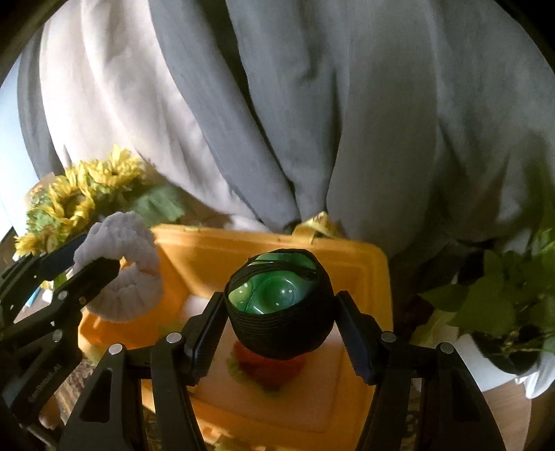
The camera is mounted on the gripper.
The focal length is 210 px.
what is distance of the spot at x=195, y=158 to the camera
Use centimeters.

32.1

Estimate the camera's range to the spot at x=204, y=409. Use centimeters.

18.7

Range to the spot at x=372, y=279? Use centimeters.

17.3

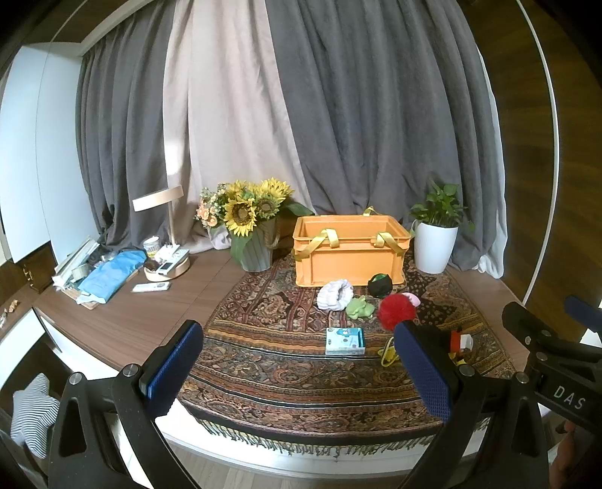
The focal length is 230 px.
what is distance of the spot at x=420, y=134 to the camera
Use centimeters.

57.7

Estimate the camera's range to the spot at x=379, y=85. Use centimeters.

51.5

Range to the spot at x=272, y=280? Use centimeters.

64.2

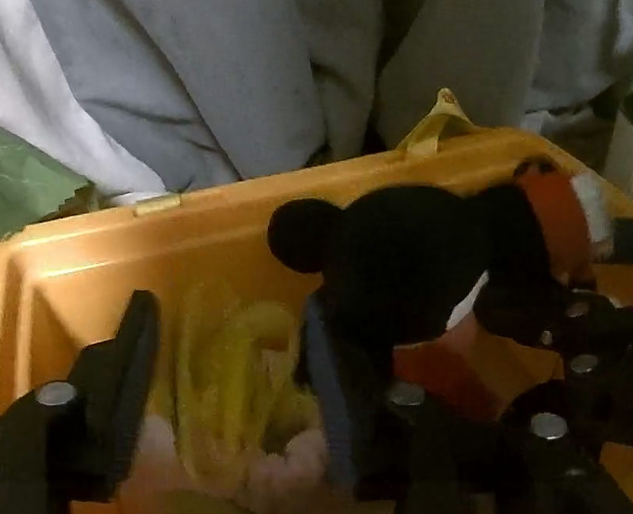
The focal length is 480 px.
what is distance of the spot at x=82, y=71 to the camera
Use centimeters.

27.4

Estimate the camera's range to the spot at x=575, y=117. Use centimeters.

41.3

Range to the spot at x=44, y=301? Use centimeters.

18.2

